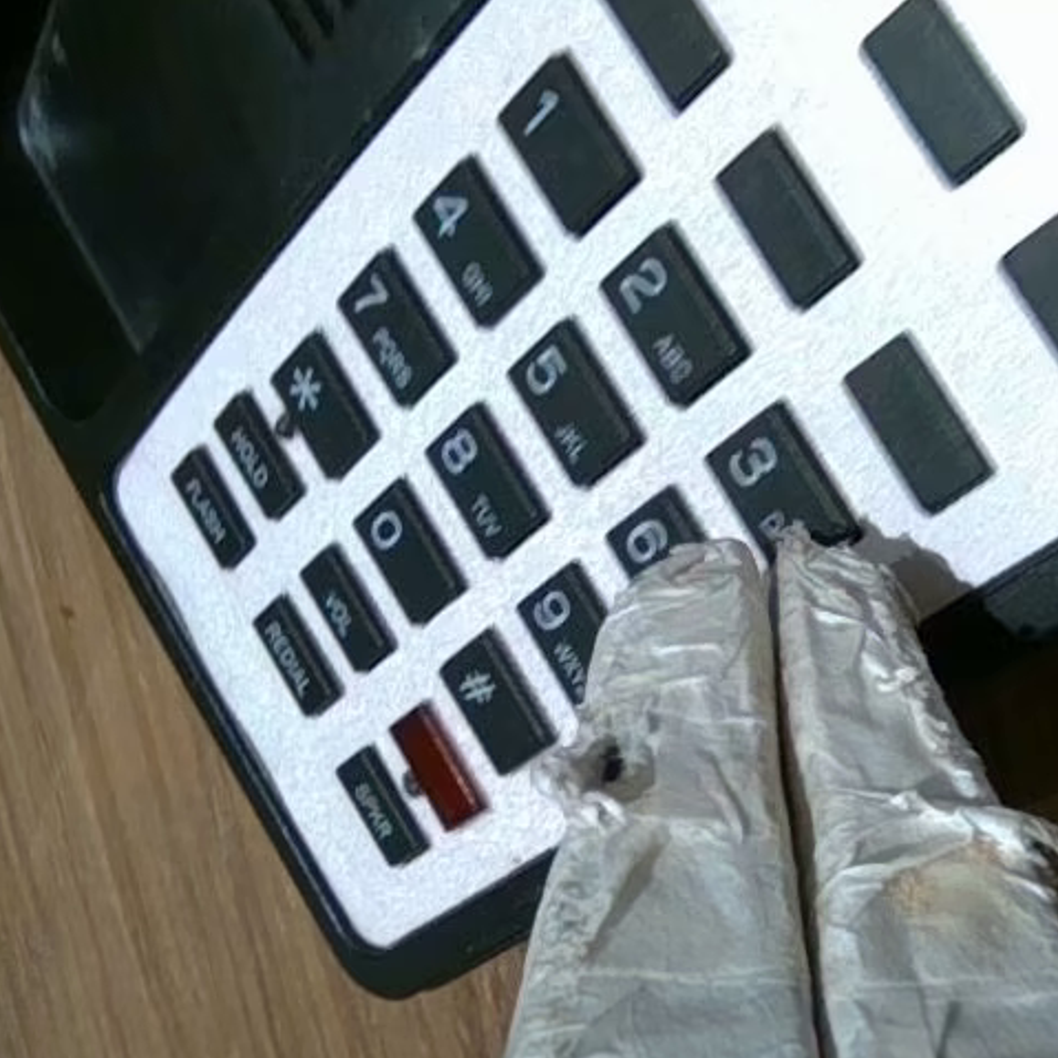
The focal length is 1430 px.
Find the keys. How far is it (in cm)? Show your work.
Pixel: (544, 394)
Edges: (537, 343), (613, 468)
Size in pixels = √((613 - 537)² + (468 - 343)²) = 146 px
Actual size ≈ 1.5 cm
Depth = focal length × actual size / size in pixels = 1430 × 1.5 / 146 = 14.7 cm
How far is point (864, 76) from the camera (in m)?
0.12
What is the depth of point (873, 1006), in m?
0.08
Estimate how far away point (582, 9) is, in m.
0.13
